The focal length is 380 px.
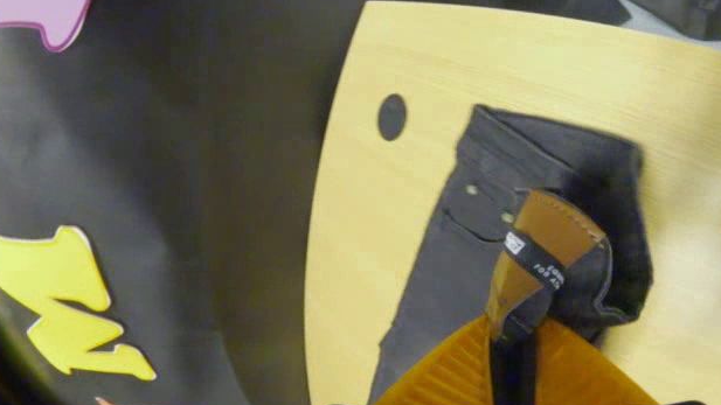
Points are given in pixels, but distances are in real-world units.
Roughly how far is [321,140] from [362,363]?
341 mm

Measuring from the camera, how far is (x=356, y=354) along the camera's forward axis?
1.634 feet

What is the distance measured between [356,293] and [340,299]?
4.6 cm

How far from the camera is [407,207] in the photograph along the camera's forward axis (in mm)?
354

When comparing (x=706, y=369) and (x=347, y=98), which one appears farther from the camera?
(x=347, y=98)

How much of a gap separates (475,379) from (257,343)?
534 mm

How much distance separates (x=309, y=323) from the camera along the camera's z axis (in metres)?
0.586

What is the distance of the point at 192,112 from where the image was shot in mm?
350

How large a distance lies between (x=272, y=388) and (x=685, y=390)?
637 mm

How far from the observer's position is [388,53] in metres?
0.345

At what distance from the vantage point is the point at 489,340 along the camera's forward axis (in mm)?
111

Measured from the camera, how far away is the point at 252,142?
1.321 ft

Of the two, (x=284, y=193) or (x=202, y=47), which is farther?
(x=284, y=193)

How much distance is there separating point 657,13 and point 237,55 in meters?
0.649

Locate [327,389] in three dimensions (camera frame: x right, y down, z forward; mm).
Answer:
(-96, 388, 629)

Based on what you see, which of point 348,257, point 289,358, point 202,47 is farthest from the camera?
point 289,358

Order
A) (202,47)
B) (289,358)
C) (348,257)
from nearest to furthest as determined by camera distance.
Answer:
(202,47) < (348,257) < (289,358)

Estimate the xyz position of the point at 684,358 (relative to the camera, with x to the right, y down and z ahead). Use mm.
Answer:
(226, 154, 187)

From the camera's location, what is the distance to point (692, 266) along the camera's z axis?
0.559ft

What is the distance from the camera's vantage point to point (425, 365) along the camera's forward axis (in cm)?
10.2

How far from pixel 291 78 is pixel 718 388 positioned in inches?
20.67

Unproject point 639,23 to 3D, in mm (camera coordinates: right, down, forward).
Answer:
(473, -368, 459)

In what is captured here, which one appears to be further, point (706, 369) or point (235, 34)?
point (235, 34)
